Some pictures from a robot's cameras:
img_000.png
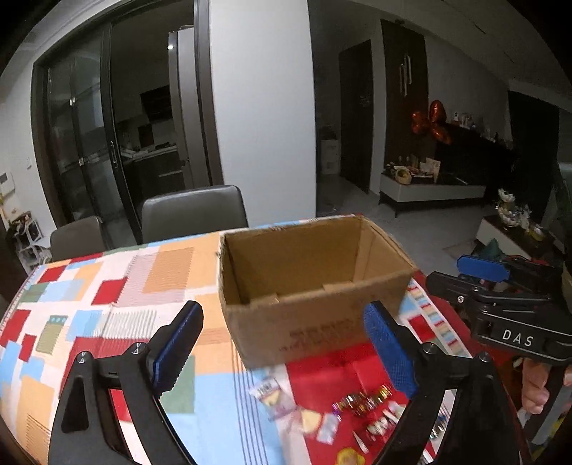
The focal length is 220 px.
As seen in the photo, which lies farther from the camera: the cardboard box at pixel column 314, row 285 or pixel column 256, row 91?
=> pixel column 256, row 91
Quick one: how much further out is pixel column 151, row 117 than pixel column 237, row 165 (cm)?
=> 133.8 centimetres
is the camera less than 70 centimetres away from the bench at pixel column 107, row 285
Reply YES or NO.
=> YES
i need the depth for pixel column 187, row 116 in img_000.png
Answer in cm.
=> 119.4 centimetres
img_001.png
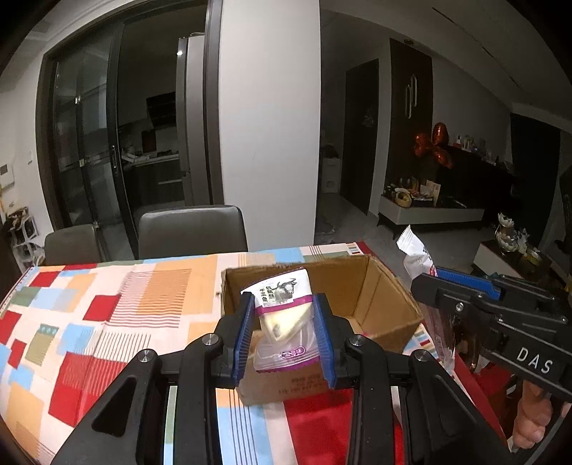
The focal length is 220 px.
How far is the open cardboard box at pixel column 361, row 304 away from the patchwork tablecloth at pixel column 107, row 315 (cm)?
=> 55.8 centimetres
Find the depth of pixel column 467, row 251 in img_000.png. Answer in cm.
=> 158.7 centimetres
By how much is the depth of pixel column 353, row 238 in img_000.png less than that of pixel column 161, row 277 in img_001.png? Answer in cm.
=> 14.6 centimetres
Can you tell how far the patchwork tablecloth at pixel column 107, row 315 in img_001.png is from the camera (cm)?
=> 37.2 centimetres
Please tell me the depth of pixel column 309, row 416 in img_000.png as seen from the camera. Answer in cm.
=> 21.7 centimetres
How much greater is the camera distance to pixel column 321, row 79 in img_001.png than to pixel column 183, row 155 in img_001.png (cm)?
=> 140.5 centimetres
